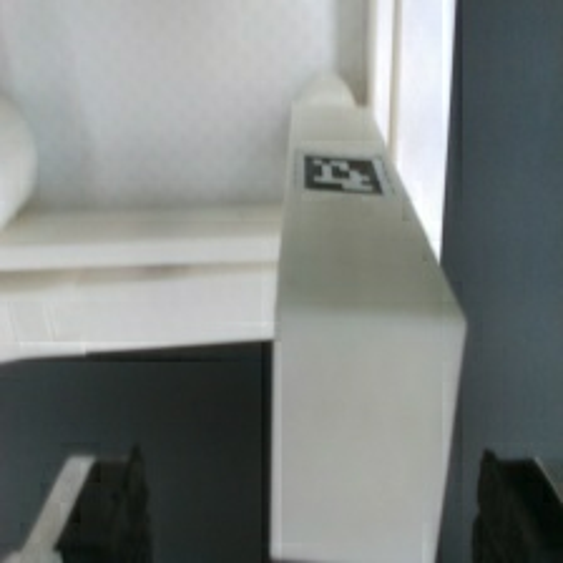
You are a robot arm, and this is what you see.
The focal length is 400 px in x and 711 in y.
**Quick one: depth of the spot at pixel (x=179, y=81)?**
7.4in.

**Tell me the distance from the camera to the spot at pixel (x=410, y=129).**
6.5in.

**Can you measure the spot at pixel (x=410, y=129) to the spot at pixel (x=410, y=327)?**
4.3in.

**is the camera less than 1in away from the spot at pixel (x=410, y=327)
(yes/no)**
No.

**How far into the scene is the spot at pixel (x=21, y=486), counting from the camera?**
10.3in.

